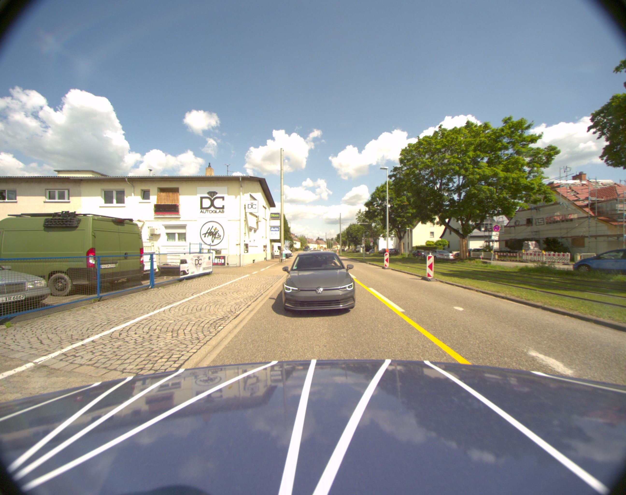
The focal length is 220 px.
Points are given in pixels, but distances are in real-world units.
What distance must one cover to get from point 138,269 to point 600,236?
3735 centimetres

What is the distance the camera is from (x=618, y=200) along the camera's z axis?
22.2 metres

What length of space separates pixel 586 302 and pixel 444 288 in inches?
150

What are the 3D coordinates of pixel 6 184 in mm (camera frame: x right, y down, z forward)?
(-25099, -5319, 17915)

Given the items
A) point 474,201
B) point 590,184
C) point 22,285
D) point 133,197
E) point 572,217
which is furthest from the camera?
point 590,184

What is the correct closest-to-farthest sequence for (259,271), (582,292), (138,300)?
(138,300) < (582,292) < (259,271)

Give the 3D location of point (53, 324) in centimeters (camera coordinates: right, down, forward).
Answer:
(-564, 161, 477)

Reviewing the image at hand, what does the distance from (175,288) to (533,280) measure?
17129 mm

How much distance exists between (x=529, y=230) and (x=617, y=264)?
23.5 m

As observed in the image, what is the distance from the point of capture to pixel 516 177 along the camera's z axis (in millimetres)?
18296

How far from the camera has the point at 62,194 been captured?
20.4 meters

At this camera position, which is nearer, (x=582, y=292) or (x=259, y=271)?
(x=582, y=292)

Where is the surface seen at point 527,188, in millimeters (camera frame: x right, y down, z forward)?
(17159, -4909, 17689)

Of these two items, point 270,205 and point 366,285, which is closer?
point 366,285

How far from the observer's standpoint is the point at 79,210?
1792cm

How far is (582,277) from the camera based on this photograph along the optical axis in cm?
1129

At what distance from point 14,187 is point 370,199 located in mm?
41122

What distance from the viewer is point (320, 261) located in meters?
6.63

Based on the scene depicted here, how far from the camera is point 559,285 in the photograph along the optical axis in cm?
961

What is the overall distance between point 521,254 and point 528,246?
2852 mm

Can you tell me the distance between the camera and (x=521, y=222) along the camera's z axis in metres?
31.1

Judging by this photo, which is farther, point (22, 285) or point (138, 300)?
point (138, 300)

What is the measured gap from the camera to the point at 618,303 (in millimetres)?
6631
